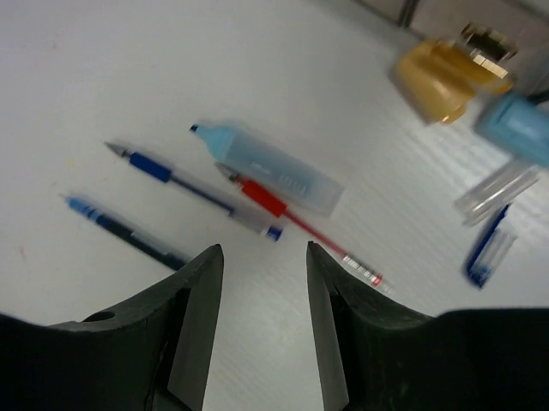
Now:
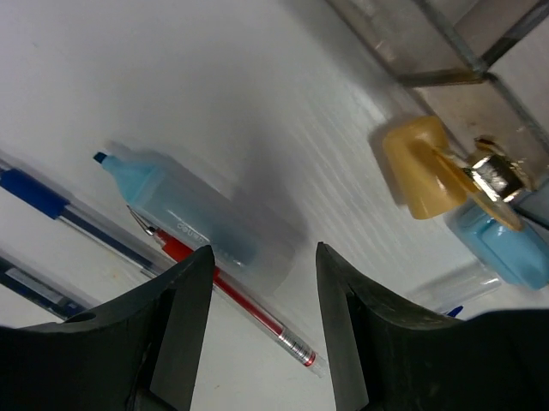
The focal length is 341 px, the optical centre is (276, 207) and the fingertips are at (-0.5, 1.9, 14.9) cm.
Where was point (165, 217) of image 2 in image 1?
[241, 166]
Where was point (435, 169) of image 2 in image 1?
[436, 71]
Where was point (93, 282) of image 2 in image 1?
[193, 235]
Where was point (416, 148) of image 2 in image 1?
[419, 62]
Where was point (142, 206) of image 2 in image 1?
[224, 161]
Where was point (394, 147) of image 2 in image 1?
[404, 67]
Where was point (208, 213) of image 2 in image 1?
[271, 158]
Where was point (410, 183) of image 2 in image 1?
[422, 90]
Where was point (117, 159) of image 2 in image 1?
[205, 128]
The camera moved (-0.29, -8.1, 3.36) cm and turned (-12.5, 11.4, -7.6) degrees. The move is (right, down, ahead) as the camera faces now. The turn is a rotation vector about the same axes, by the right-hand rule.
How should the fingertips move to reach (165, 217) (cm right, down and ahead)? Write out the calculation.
Match in image 1: (241, 166)
Lens distortion: small
Corrected for the turn = (241, 166) rotated by (12.5, -11.4, 7.6) degrees = (178, 74)
Shift in y = 74 − 217 = -143 px
Pixels from centre = 74 − 207 = -133 px
Depth = (focal length × move down − pixels from centre × move ahead) ÷ shift = (341 × (-8.1) − (-133) × 3.36) ÷ (-143) = (-2762.1 − (-446.88)) ÷ (-143) = -2315.22 ÷ (-143) = 16.2 cm
Right of the camera = (x − centre x) × depth ÷ focal length = (165 − 276) × 16.2 ÷ 341 = -5.3 cm
Down from the camera = (y − centre y) × depth ÷ focal length = (217 − 207) × 16.2 ÷ 341 = 0.5 cm
From the fingertips = (right, down, depth) − fingertips = (-5.3, 0.5, 16.2) − (-0.5, 1.9, 14.9) = (-4.8, -1.4, 1.3) cm
If I closed now, would that point be between the fingertips? no
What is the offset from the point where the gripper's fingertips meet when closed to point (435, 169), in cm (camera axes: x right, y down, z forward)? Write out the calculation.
Match in image 1: (436, 71)
Lens distortion: small
Corrected for the turn = (436, 71) rotated by (12.5, -11.4, 7.6) degrees = (393, 10)
Shift in y = 10 − 169 = -159 px
Pixels from centre = 10 − 207 = -197 px
Depth = (focal length × move down − pixels from centre × move ahead) ÷ shift = (341 × (-8.1) − (-197) × 3.36) ÷ (-159) = (-2762.1 − (-661.92)) ÷ (-159) = -2100.18 ÷ (-159) = 13.2 cm
Right of the camera = (x − centre x) × depth ÷ focal length = (435 − 276) × 13.2 ÷ 341 = 6.2 cm
Down from the camera = (y − centre y) × depth ÷ focal length = (169 − 207) × 13.2 ÷ 341 = -1.5 cm
From the fingertips = (right, down, depth) − fingertips = (6.2, -1.5, 13.2) − (-0.5, 1.9, 14.9) = (6.7, -3.4, -1.7) cm
If I closed now, would that point be between the fingertips? no
